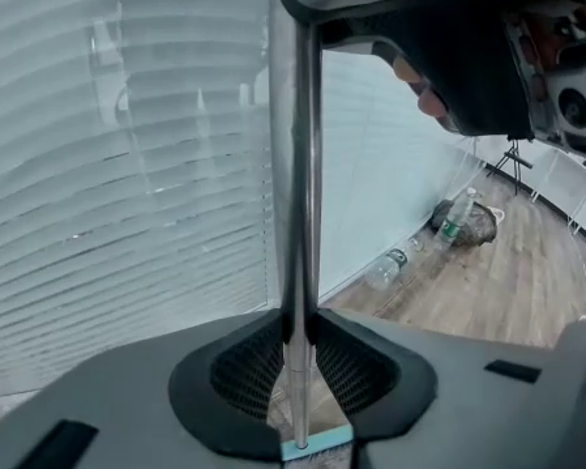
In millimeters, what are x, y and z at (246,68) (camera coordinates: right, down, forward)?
(-45, -152, 143)

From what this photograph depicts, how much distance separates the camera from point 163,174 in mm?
164

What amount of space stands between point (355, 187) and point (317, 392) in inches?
19.71

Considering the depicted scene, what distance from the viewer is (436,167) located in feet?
2.016

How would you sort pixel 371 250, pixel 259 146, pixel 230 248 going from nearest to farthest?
pixel 259 146 → pixel 230 248 → pixel 371 250

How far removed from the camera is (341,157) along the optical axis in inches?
12.12

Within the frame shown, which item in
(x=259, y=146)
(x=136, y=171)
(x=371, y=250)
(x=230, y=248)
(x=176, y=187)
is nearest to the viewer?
(x=136, y=171)

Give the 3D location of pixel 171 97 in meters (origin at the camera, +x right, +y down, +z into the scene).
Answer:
(-0.103, -0.112, 0.126)

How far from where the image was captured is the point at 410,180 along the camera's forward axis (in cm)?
53.2

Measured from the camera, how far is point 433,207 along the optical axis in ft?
2.917

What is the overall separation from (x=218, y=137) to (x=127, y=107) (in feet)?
0.285

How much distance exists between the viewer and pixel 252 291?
0.402m

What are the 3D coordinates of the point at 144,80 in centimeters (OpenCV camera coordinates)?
(-11.9, -11.7, 10.5)

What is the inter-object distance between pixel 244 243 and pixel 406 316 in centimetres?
59.8

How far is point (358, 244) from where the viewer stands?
57.1cm

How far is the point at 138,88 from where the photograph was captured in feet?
0.351

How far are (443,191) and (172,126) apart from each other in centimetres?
114.2

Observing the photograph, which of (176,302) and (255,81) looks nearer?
(255,81)

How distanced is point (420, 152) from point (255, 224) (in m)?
0.509

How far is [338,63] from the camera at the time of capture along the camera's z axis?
19.3 centimetres

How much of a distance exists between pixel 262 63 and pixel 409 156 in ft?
1.469

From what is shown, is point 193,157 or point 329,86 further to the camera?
point 329,86

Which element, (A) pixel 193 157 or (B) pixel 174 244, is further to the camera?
(B) pixel 174 244
